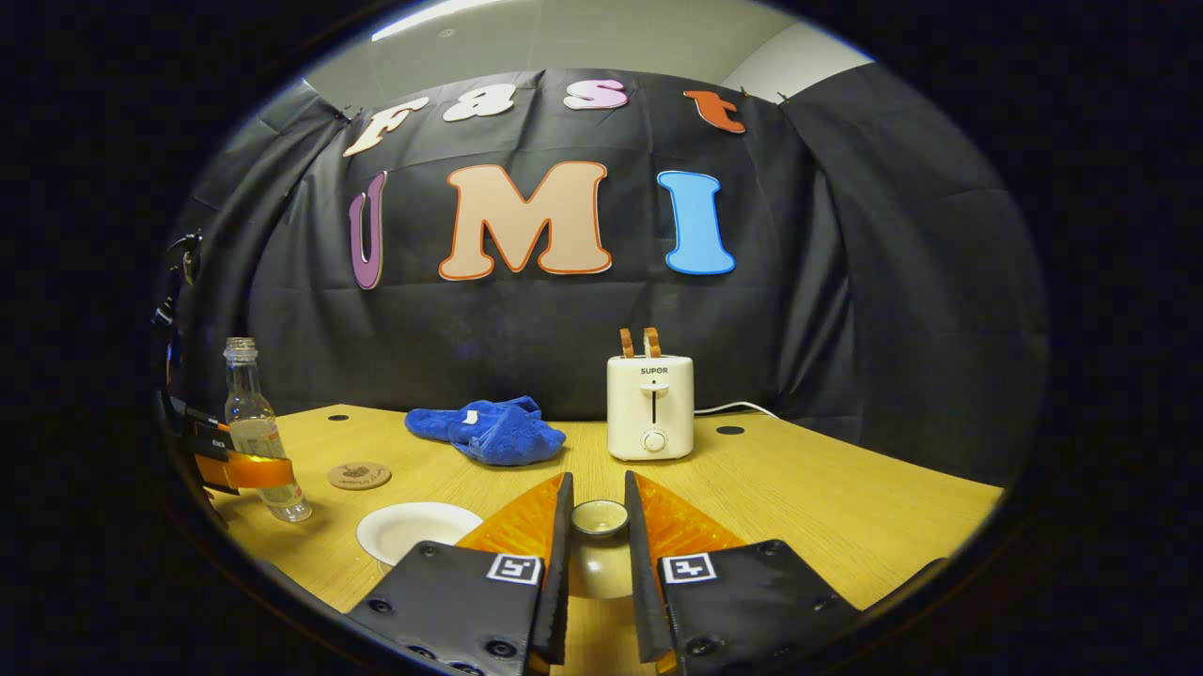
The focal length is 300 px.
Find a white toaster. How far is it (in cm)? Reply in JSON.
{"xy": [649, 381], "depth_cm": 42.1}
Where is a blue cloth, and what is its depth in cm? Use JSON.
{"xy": [511, 437], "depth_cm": 40.8}
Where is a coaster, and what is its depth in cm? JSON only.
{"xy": [369, 480], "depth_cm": 25.6}
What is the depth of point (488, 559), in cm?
6.1
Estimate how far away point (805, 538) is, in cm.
16.8
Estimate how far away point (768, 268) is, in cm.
62.2
